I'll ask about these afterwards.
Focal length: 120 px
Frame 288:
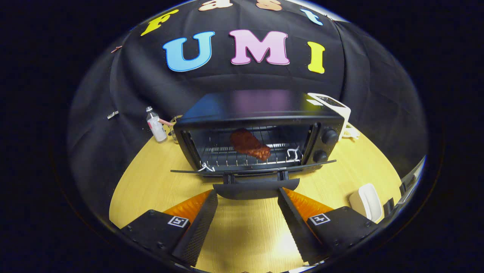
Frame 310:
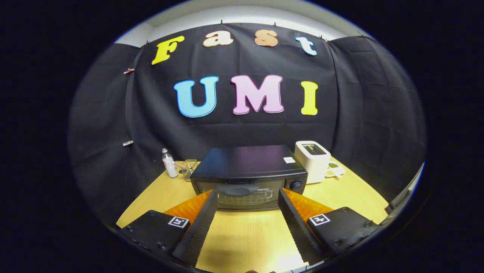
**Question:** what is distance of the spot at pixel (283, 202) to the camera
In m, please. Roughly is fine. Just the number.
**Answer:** 0.12

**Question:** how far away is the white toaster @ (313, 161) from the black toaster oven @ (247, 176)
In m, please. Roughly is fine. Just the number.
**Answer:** 0.30

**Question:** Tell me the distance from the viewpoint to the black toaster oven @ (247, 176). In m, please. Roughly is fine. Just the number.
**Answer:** 0.31

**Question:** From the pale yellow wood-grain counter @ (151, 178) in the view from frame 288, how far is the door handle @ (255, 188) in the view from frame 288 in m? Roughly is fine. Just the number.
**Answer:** 0.37

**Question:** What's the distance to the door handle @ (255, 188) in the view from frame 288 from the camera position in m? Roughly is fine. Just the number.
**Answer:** 0.14

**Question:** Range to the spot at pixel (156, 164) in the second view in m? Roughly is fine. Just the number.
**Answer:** 0.81

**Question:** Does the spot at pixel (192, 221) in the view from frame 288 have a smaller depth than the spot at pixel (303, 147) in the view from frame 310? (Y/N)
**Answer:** Y

